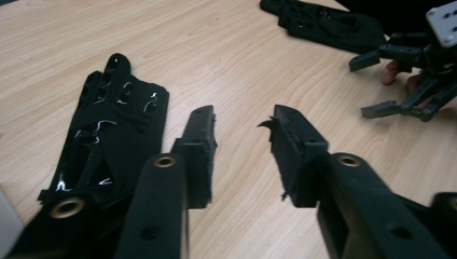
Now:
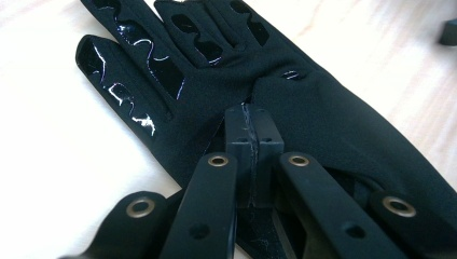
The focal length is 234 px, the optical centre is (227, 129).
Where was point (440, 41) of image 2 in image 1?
[363, 116]
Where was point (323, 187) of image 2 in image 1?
on the gripper
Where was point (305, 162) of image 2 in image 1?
on the gripper
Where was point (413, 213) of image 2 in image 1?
on the gripper
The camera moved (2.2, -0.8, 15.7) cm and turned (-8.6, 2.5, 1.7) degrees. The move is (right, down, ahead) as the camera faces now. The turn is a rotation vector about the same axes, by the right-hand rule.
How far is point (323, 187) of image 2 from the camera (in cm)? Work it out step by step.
Same point in image 1: it moves with the camera, so can't triangulate
Estimated depth ≈ 6.3 cm
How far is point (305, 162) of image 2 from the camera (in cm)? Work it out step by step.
Same point in image 1: it moves with the camera, so can't triangulate
Estimated depth ≈ 7.5 cm
